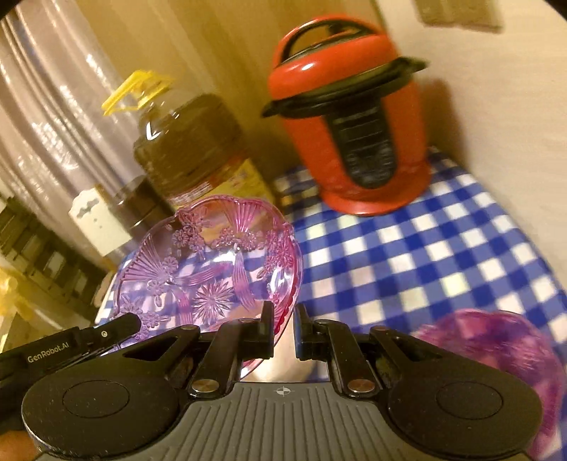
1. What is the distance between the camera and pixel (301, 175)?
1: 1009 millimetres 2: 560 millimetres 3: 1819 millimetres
2
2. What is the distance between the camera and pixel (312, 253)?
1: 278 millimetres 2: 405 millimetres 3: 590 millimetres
2
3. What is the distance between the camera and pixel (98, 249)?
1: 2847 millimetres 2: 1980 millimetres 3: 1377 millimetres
3
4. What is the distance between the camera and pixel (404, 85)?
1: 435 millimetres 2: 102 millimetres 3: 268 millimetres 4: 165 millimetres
3
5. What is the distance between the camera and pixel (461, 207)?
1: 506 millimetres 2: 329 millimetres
2
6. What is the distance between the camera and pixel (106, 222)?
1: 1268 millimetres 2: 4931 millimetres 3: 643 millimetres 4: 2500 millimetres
1
